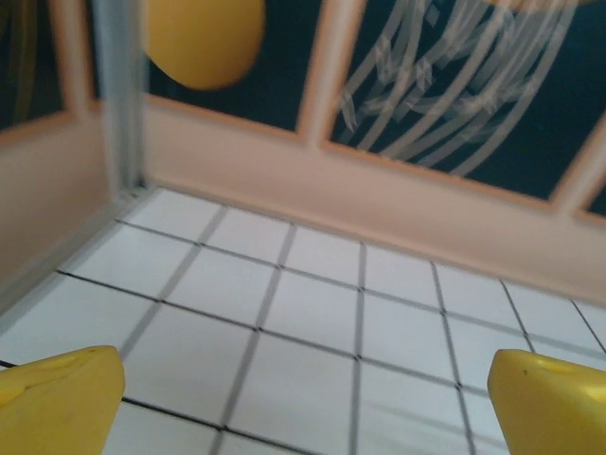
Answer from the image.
Which is the closer of the two, the spot at pixel column 282, row 423 or the spot at pixel column 23, row 82?
Answer: the spot at pixel column 282, row 423
From where this photo was taken, how far away is the spot at pixel column 540, row 146?
Answer: 46.1 cm
Pick the farther one: the spot at pixel column 341, row 75 or the spot at pixel column 119, row 436.
Answer: the spot at pixel column 341, row 75
So how far away from us is the spot at pixel column 73, row 224 in this picture?
Answer: 45.8 cm
